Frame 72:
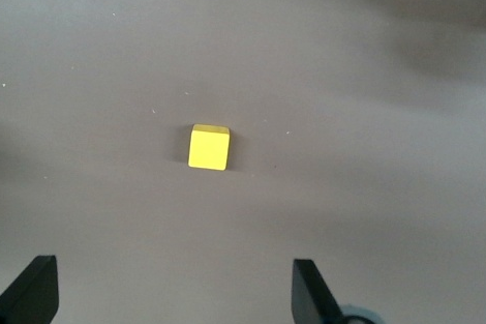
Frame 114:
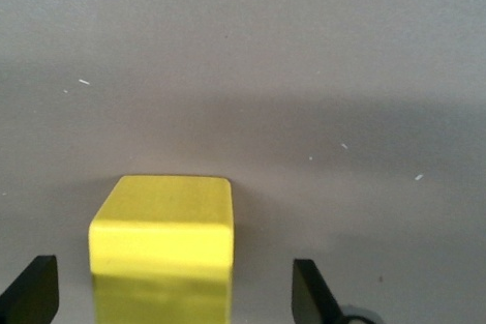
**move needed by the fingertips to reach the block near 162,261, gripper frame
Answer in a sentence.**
Along the gripper's own axes, the block near 162,261 is offset from the fingertips by 0.4 centimetres to the left, 1.5 centimetres up and 2.4 centimetres back.

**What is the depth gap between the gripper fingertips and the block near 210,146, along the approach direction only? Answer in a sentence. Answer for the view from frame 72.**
Moving straight along its axis, the tool tip reaches the level of the block near 210,146 after 36.2 centimetres.

